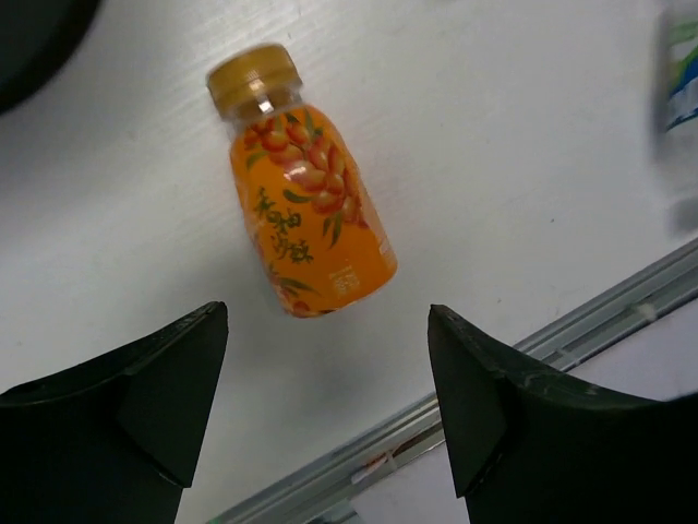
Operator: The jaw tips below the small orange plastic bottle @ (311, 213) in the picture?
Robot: yes
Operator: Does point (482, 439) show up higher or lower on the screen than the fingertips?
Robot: lower
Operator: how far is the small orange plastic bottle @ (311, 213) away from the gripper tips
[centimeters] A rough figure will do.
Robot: 5 centimeters
